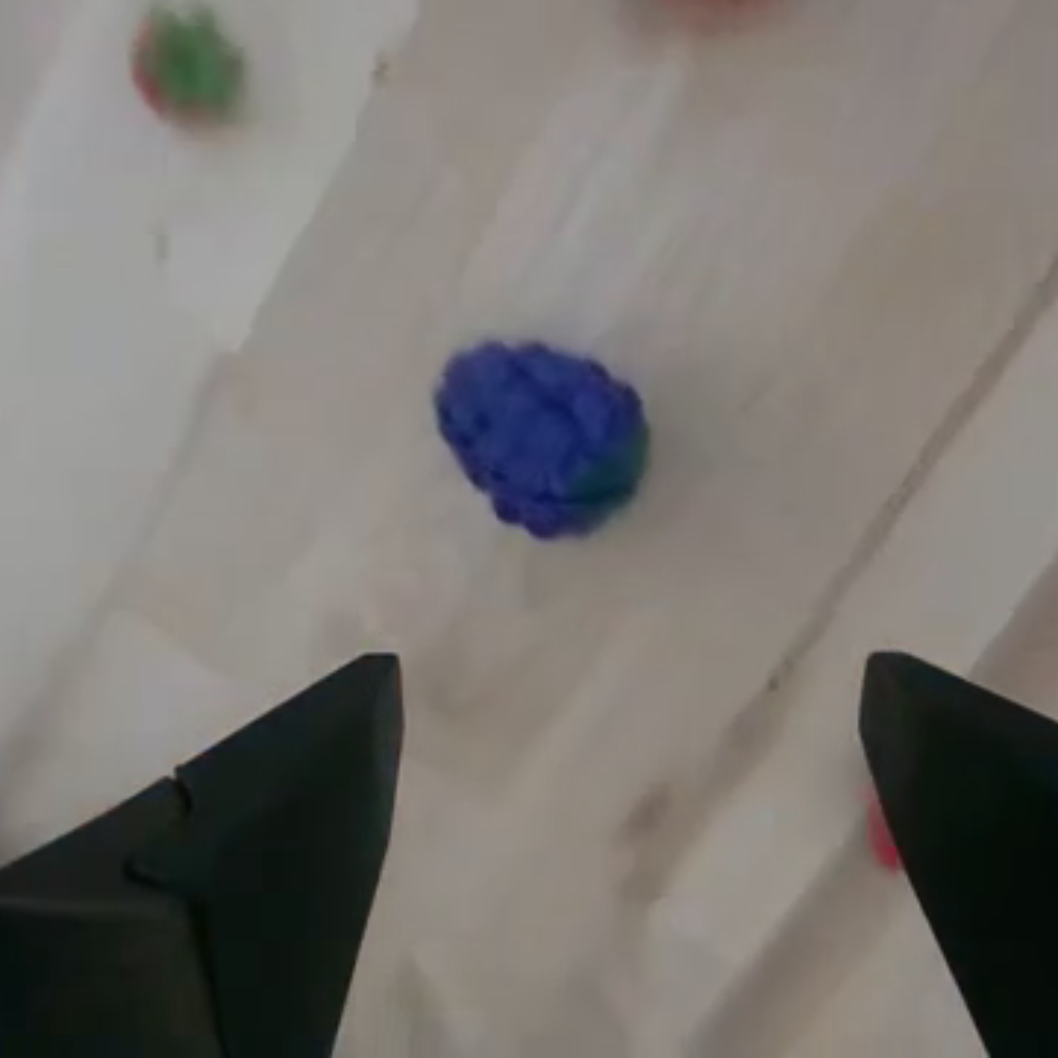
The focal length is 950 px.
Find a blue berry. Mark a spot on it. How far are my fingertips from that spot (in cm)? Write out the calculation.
Where the fingertips would meet: pixel (639, 705), depth ≈ 11.0 cm
Blue berry: pixel (539, 439), depth ≈ 23.9 cm
Forward = object depth − fingertip depth = 23.9 − 11.0 = 12.9 cm
Right of the fingertips ≈ -1.3 cm
Down from the fingertips ≈ -4.4 cm
Straight-line distance = √(forward² + right² + down²) = √(12.9² + (-1.3)² + (-4.4)²) = 13.7 cm
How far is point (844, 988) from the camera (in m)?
0.296
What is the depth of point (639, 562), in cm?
28.4
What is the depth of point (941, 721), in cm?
8.8
